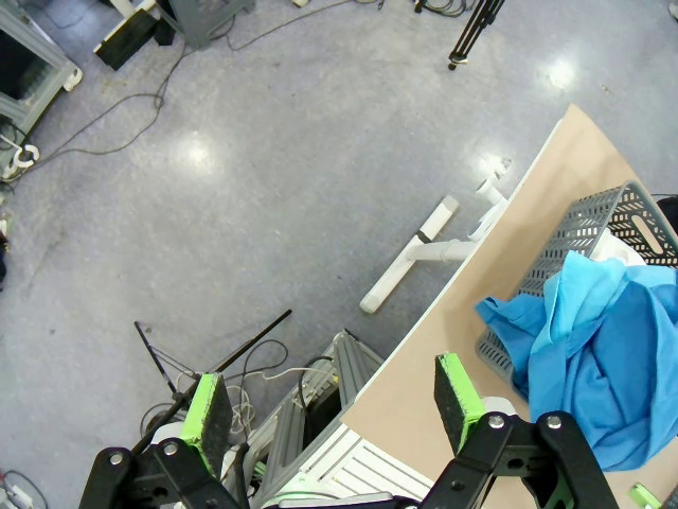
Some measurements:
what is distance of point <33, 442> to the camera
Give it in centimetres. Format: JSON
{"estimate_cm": 130}
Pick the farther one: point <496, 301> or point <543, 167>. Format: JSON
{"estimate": "point <543, 167>"}
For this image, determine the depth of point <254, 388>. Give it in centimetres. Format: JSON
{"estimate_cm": 134}
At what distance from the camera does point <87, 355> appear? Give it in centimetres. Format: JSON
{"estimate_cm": 131}
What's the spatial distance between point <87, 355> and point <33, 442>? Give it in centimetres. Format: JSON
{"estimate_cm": 72}
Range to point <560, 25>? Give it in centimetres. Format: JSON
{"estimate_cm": 141}
